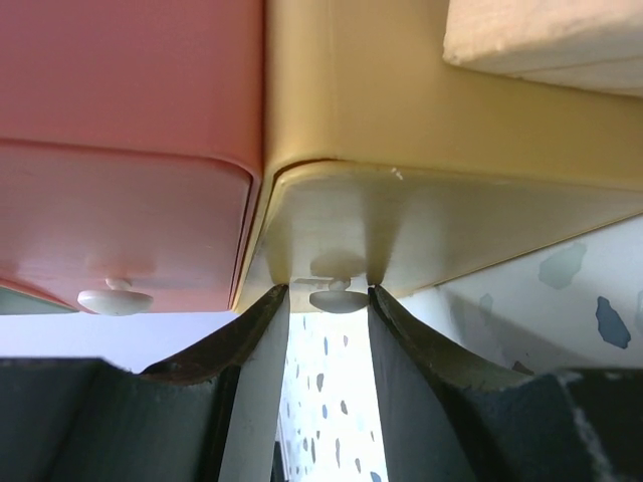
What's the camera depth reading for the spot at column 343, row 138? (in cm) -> About 5.5 cm.
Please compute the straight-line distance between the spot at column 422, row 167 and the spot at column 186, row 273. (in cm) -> About 8.9 cm.
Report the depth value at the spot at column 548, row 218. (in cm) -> About 7.9 cm.
